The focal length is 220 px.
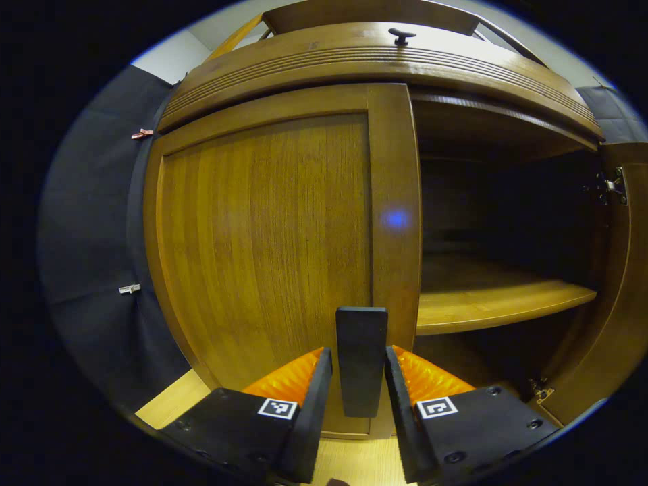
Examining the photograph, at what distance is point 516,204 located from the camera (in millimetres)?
304

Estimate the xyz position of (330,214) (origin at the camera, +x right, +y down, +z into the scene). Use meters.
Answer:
(0.004, -0.022, 0.145)

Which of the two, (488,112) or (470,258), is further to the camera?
(470,258)

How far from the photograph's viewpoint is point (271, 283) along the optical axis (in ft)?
0.539

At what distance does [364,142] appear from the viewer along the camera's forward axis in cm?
13.1

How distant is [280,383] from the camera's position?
86 millimetres

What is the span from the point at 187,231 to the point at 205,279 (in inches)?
2.10

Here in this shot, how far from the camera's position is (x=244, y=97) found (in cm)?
14.3

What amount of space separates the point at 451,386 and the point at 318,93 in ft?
0.745

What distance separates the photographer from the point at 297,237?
15.3cm

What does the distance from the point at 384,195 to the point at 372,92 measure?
3.68 inches

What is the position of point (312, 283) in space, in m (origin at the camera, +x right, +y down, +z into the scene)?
(-0.009, 0.034, 0.156)

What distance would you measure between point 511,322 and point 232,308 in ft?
0.877

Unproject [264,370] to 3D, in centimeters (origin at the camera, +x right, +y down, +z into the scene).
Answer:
(-6.9, 15.2, 18.8)

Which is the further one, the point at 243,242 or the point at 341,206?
the point at 243,242

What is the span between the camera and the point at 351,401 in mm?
124

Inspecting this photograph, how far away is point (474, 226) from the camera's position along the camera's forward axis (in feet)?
1.391

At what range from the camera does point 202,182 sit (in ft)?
0.540

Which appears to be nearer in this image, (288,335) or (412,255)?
(412,255)

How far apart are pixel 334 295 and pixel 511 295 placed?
0.206 m

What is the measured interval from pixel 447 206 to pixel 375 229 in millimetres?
401
